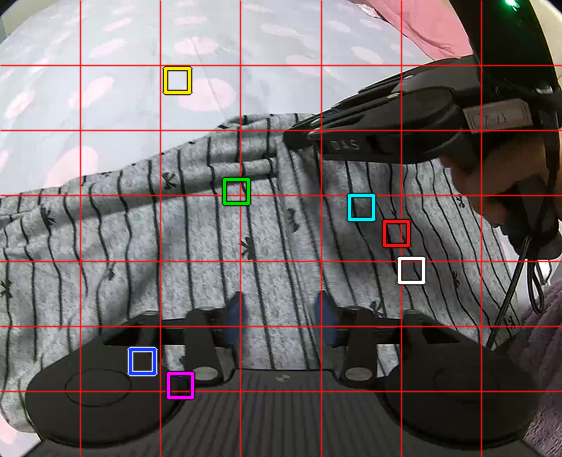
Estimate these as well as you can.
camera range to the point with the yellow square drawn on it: 12.1 in
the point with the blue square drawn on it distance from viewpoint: 2.4 in
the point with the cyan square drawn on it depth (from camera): 8.7 in
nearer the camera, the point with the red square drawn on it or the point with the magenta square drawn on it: The point with the magenta square drawn on it
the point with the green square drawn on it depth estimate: 8.8 in
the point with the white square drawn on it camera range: 8.4 in
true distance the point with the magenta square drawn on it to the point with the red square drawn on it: 8.5 in
